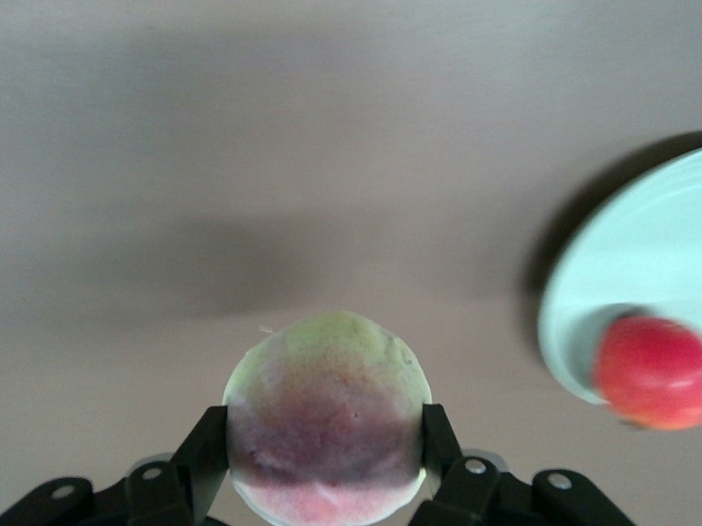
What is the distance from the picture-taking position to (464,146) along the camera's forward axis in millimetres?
264

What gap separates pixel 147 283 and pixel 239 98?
153 millimetres

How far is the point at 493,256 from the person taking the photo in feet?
0.99

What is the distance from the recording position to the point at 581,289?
0.998ft

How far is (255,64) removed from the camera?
241mm

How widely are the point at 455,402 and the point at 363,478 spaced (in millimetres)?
251

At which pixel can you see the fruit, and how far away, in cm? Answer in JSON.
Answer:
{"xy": [325, 416], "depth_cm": 14.1}

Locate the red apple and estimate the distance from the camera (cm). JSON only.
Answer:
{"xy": [654, 372], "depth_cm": 27.7}

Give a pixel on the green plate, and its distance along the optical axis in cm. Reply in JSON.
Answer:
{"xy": [624, 284], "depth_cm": 30.6}

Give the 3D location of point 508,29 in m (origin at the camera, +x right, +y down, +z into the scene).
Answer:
(0.086, -0.131, 0.233)

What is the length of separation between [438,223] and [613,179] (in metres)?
0.12

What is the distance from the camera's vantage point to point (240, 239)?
29.4cm

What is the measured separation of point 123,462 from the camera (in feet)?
1.33

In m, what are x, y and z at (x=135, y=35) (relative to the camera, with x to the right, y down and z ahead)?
(-0.122, -0.128, 0.234)

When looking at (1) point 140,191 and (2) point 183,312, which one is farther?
(2) point 183,312

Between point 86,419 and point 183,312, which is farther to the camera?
point 86,419

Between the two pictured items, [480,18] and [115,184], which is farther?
[115,184]

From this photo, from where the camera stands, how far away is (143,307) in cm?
32.1

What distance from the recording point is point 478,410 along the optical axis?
14.65 inches

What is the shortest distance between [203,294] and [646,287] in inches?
12.86
